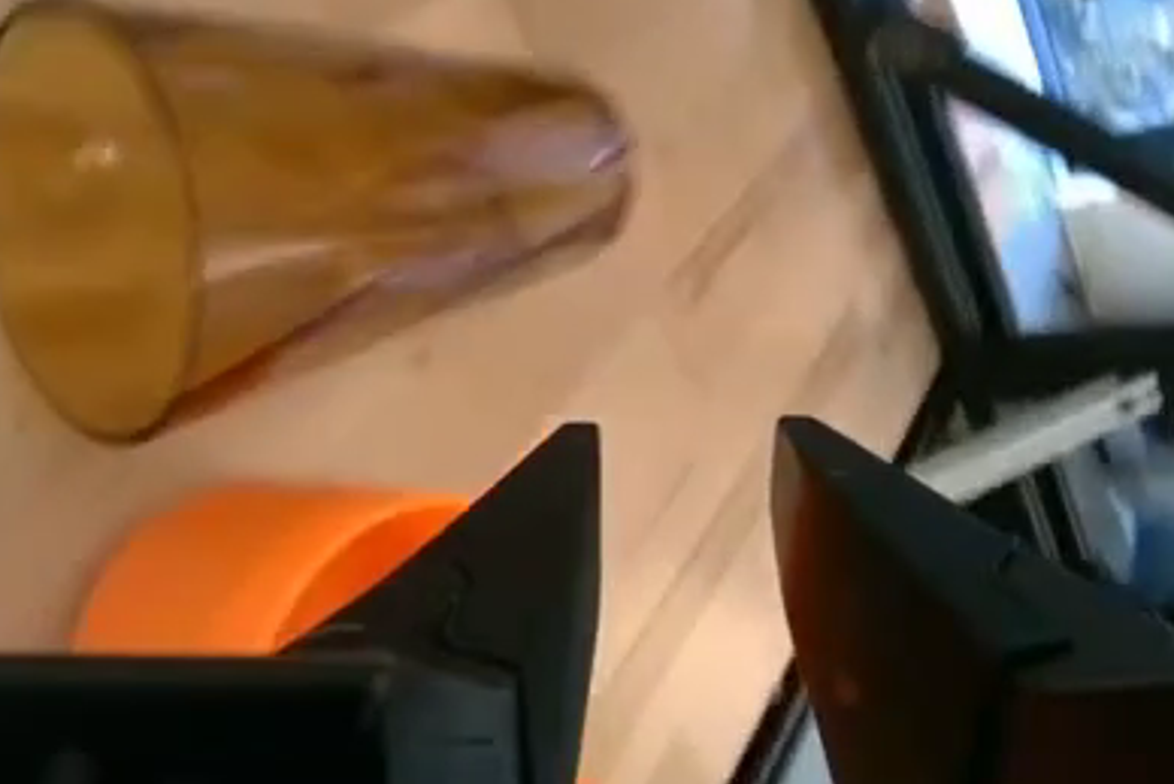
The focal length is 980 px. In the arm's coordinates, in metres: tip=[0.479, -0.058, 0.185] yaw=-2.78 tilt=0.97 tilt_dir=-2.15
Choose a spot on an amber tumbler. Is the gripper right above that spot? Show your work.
Amber tumbler: pixel (258, 186)
Going straight down, the gripper lands at: (109, 457)
Offset right in the image ≈ 0.006 m
Offset up in the image ≈ 0.049 m
Image right, in the arm's axes = (cos(yaw), sin(yaw)) = (cos(-2.78), sin(-2.78)) = (-0.935, -0.354)
Image up, in the arm's axes = (-sin(yaw), cos(yaw)) = (0.354, -0.935)
Move = offset right × image right + offset up × image up = 0.006 × (-0.935, -0.354) + 0.049 × (0.354, -0.935) = (0.012, -0.048) m
Target = tip + move = (0.479, -0.058) + (0.012, -0.048) = (0.491, -0.106) m
Distance to move = √(0.012² + (-0.048)²) = 0.049 m
Lined up (within 0.02 m)? 0.049 ≥ 0.02, so no
